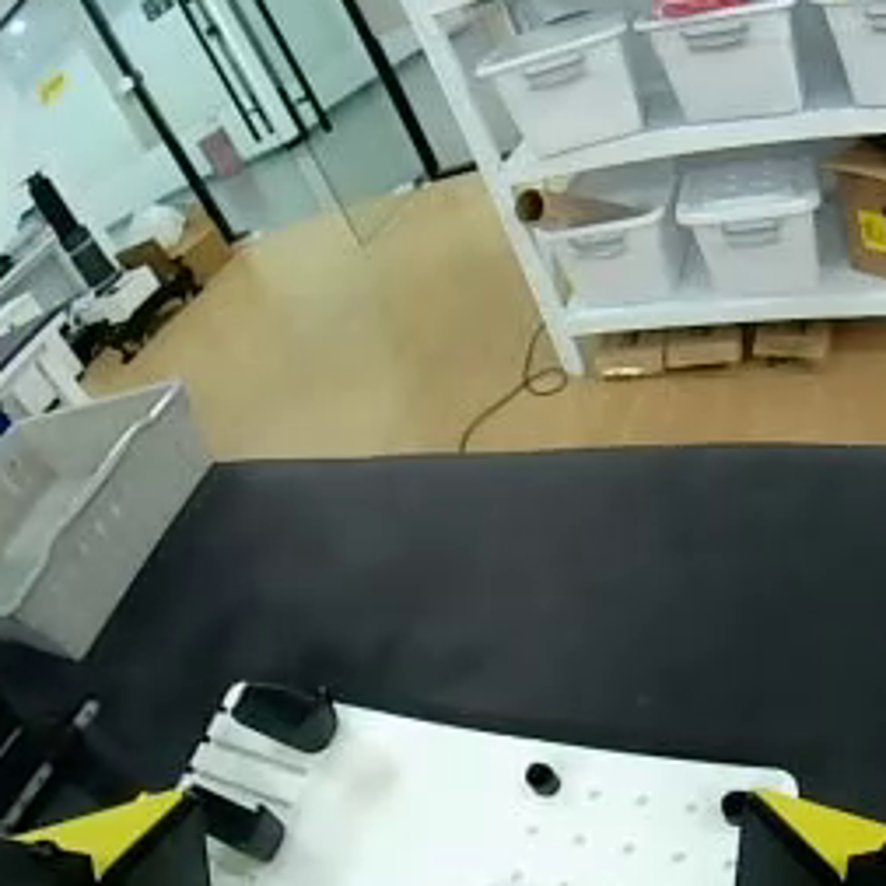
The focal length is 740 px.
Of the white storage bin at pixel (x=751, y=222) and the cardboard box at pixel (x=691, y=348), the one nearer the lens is the white storage bin.
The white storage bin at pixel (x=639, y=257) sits 156 centimetres from the camera.
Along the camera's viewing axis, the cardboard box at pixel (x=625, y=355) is 178 centimetres out.
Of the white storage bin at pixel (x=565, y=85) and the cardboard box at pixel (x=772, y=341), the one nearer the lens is the white storage bin.
